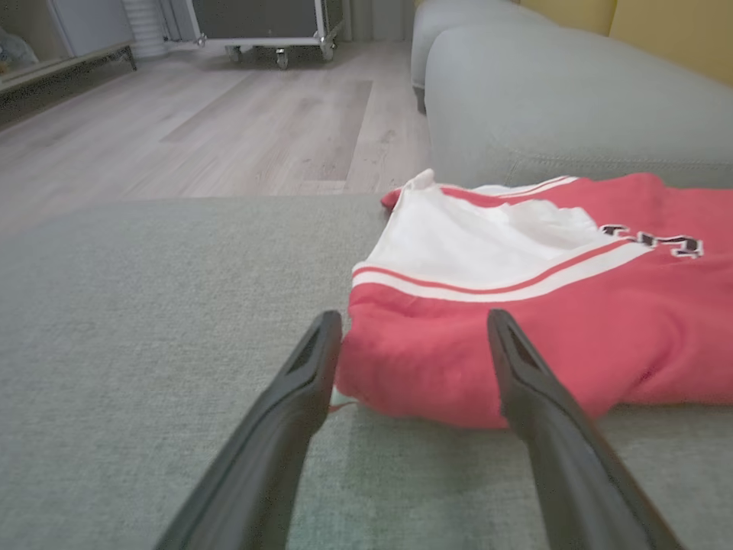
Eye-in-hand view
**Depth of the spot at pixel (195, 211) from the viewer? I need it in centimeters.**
~30.2 cm

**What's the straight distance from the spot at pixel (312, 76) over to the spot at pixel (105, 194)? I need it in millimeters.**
~1431 mm

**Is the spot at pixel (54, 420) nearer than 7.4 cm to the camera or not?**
no

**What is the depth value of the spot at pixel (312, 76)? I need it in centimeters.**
~216.7 cm

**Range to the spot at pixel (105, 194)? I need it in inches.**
~44.6 in

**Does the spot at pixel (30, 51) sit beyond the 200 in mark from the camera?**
no

